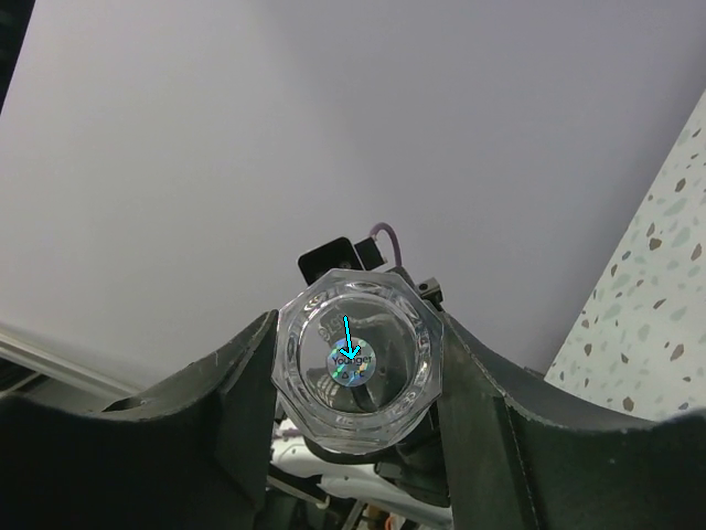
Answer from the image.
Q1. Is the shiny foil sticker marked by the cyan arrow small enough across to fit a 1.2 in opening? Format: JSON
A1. {"value": true}

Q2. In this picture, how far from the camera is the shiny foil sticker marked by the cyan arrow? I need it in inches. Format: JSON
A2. {"value_in": 5.0}

